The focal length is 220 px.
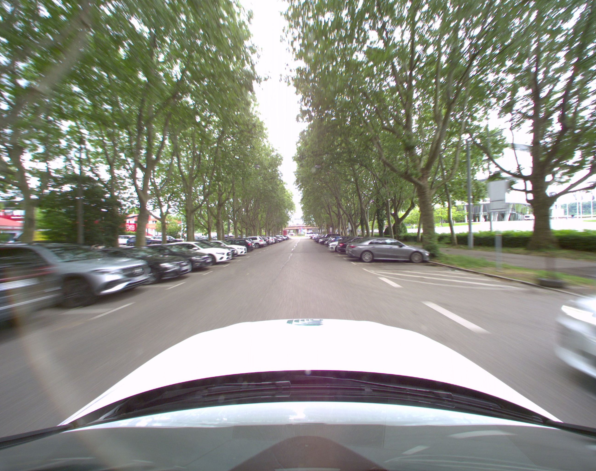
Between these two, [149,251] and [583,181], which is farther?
[583,181]

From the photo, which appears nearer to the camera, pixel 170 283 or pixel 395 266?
pixel 170 283

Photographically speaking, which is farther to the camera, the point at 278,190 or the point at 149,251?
the point at 278,190

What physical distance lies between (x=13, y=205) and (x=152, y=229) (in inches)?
1319

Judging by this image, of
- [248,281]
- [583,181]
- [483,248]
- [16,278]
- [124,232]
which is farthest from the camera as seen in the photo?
[124,232]

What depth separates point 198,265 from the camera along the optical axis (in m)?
10.7

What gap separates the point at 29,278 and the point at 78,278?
2.23m

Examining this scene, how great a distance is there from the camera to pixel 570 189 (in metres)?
13.3

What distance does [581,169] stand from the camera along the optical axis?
52.4 ft

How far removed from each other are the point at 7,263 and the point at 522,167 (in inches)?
1070

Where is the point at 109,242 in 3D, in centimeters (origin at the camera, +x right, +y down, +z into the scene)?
(-1654, 62, 1997)

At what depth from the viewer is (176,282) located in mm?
8340

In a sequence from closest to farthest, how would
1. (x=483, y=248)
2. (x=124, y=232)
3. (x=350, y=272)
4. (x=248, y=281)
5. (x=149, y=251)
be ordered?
(x=248, y=281) → (x=350, y=272) → (x=149, y=251) → (x=483, y=248) → (x=124, y=232)

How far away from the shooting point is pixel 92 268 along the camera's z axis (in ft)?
18.6

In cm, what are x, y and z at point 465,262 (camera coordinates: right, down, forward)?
(806, 127, 1058)

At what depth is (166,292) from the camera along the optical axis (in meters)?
6.75

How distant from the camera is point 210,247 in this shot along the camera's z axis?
47.8ft

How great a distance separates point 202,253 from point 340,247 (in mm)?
10347

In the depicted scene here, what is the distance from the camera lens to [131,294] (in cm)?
659

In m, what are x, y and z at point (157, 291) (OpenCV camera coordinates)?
(-4.28, 1.68, 6.95)

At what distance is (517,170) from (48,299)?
26.7 metres

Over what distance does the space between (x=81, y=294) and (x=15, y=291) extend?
2.10 meters

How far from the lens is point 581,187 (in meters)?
12.8
